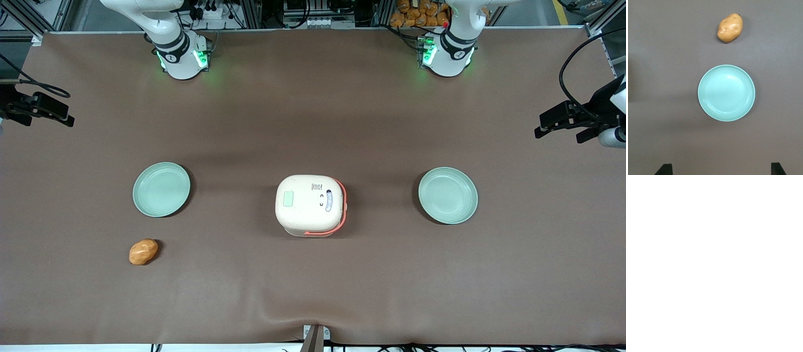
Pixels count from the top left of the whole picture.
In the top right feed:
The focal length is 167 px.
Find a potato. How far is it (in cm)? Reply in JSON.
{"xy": [730, 27], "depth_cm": 50.5}
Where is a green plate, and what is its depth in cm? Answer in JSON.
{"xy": [726, 93], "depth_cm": 58.8}
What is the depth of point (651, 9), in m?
0.54
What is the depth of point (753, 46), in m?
0.56
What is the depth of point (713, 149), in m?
0.65
